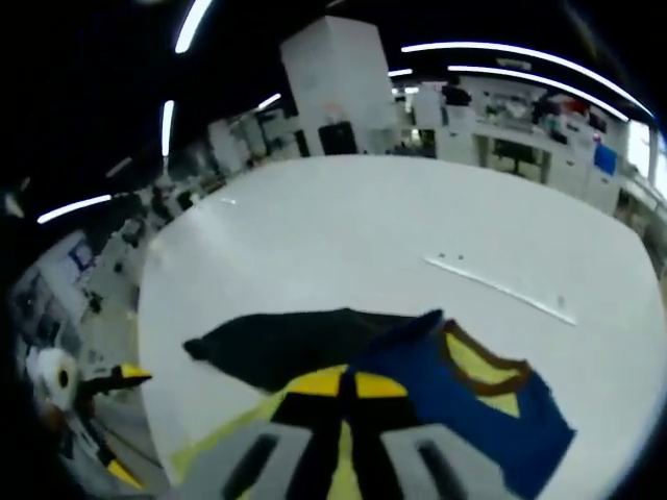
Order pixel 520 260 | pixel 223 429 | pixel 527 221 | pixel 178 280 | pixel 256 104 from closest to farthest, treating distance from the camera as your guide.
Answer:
pixel 223 429
pixel 520 260
pixel 527 221
pixel 178 280
pixel 256 104

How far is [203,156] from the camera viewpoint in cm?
402.8

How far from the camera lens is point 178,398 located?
0.239m

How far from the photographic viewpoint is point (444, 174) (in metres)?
0.646

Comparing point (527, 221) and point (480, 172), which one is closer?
point (527, 221)

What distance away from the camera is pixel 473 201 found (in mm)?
476

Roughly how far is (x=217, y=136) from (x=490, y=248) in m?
5.962

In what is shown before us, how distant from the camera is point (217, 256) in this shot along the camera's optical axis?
55.2 cm

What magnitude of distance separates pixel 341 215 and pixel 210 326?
1.326ft

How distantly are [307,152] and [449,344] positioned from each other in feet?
10.883

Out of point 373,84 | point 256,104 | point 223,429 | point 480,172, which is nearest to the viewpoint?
point 223,429

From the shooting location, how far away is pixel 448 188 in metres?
0.559

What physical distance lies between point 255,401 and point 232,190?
131.7cm

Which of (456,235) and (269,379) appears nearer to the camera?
(269,379)

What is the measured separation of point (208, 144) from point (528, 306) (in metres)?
6.041

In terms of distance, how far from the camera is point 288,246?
494mm

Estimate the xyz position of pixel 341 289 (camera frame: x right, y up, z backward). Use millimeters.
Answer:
(-1, -30, -354)

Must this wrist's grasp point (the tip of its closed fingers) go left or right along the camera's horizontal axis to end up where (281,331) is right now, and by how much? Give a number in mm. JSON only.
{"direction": "left", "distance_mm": 100}

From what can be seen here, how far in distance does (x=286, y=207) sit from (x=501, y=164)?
2.997 metres

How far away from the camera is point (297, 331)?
30.1 cm

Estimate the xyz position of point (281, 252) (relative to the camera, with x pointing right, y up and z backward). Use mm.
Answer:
(-136, 41, -480)

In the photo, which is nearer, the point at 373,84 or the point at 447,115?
the point at 447,115

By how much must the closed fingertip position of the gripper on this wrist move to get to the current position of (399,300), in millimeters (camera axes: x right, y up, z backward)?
(73, 12, -183)

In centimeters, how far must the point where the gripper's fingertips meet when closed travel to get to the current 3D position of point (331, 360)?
14.2

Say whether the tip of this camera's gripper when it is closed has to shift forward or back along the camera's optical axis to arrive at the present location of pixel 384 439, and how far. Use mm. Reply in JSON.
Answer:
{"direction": "back", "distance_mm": 75}

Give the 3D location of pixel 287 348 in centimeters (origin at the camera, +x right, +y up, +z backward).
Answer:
(-7.6, -10.7, -28.2)

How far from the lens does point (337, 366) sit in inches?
9.77
